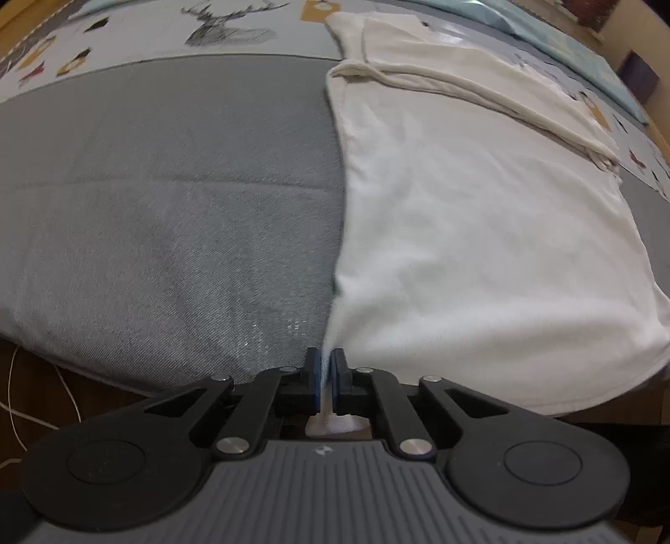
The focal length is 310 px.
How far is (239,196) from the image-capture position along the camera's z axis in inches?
8.47

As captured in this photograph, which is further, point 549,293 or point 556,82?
point 556,82

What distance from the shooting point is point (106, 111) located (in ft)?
0.783

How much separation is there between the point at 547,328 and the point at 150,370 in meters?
0.270

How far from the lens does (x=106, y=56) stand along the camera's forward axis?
0.282 metres

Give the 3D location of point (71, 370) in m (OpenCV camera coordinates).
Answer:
(-0.179, 0.063, 0.157)

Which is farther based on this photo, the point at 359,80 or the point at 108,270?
the point at 359,80

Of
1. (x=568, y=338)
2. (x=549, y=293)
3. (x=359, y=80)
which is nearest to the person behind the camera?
(x=568, y=338)

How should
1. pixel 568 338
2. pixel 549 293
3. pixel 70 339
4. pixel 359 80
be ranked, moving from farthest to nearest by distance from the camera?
1. pixel 359 80
2. pixel 549 293
3. pixel 568 338
4. pixel 70 339

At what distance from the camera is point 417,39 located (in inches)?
12.15

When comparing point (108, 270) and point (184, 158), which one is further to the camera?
point (184, 158)

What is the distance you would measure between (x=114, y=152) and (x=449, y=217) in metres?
0.297

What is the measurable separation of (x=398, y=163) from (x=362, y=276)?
0.119 meters

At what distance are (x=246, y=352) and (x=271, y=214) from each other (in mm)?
96

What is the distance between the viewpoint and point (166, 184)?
0.696 ft

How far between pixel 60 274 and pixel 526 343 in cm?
34.4

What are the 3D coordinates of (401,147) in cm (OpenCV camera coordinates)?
(6.5, -11.6, 25.1)

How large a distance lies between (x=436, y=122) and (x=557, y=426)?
0.299 meters

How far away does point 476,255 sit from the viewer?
21.5 cm

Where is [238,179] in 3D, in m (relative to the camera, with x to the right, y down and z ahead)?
(-0.067, -0.076, 0.221)

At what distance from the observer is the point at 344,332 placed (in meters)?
0.167

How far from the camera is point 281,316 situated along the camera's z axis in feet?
0.613

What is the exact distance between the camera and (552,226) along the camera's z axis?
24.5 cm
